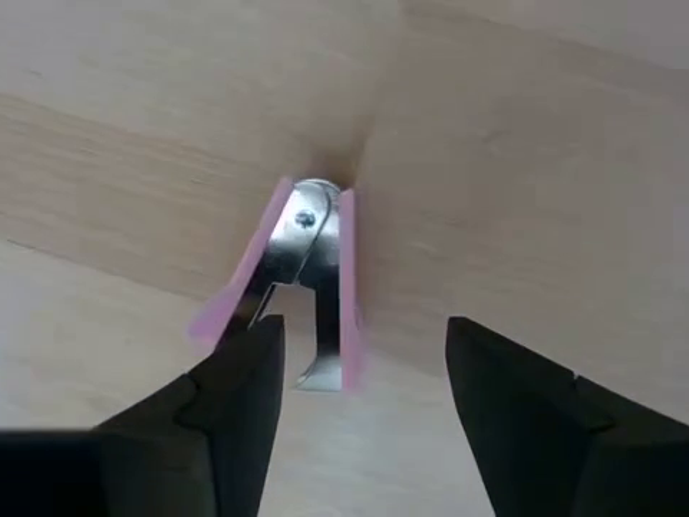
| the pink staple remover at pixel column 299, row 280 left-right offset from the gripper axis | left: 0.7 inches |
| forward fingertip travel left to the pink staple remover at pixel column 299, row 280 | 0.7 inches |
